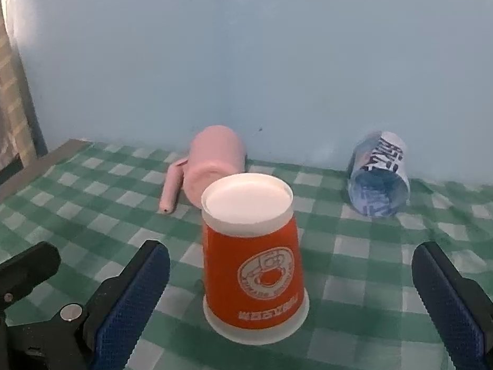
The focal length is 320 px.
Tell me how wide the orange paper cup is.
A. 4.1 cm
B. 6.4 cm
B. 6.4 cm
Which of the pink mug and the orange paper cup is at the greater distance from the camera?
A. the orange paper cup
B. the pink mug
B. the pink mug
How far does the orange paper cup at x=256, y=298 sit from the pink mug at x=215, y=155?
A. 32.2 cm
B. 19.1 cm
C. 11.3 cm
B. 19.1 cm
